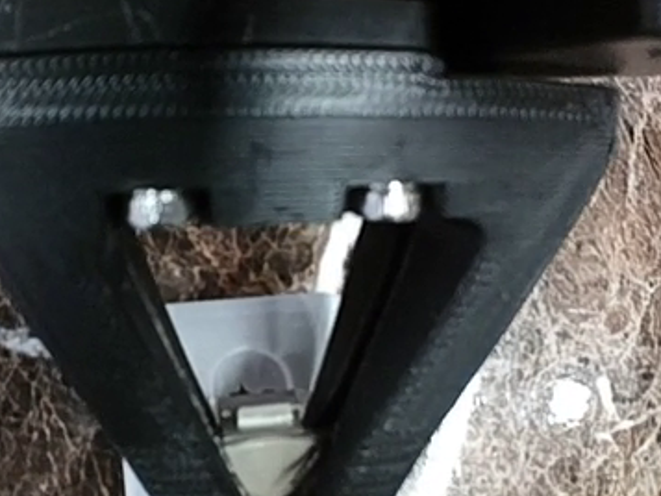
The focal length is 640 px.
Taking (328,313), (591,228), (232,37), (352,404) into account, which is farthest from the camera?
(591,228)

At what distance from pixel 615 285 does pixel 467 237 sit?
0.106m

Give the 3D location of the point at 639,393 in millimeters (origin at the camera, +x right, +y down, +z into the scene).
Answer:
(77, 35, 142)

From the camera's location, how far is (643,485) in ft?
0.443

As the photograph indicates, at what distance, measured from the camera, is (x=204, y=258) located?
135 mm

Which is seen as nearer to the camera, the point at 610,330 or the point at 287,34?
the point at 287,34

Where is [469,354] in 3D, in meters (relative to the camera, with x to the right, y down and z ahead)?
(0.016, 0.012, 0.069)

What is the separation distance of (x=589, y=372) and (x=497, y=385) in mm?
25

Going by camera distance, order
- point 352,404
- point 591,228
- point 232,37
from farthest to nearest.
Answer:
point 591,228, point 352,404, point 232,37

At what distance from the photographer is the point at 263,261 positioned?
0.449 ft

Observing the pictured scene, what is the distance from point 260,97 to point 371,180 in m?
0.012

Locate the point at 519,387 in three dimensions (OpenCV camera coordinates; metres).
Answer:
(0.043, 0.031, 0.138)

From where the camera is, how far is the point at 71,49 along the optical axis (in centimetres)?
4.4

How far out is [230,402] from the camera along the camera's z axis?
8.4cm

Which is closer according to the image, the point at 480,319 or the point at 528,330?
the point at 480,319

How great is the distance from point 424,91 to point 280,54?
0.041 feet

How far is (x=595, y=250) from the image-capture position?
152mm

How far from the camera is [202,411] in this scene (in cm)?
6.8

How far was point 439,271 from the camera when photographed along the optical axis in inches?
2.61

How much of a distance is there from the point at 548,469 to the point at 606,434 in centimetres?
1.8

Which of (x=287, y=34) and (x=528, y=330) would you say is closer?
(x=287, y=34)

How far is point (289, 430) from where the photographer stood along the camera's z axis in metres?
0.083
